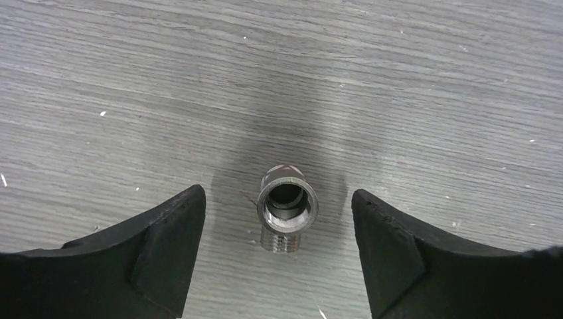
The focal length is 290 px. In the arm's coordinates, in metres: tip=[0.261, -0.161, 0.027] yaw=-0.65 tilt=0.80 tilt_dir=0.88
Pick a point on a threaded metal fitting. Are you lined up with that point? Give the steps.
Threaded metal fitting: pixel (288, 202)
Where the gripper would land if lowered straight down: (276, 195)
Error right in the image ~ 0.006 m
Error up in the image ~ -0.004 m
Image right, in the arm's axes = (cos(yaw), sin(yaw)) = (cos(-0.65), sin(-0.65)) = (0.796, -0.605)
Image up, in the arm's axes = (-sin(yaw), cos(yaw)) = (0.605, 0.796)
Move = error right * image right + error up * image up = 0.006 * (0.796, -0.605) + (-0.004) * (0.605, 0.796) = (0.002, -0.007) m
Target = tip + move = (0.261, -0.161) + (0.002, -0.007) = (0.263, -0.168) m
Distance to move = sqrt(0.002**2 + (-0.007)**2) = 0.007 m
Lined up (within 0.02 m)? 0.007 < 0.02, so yes
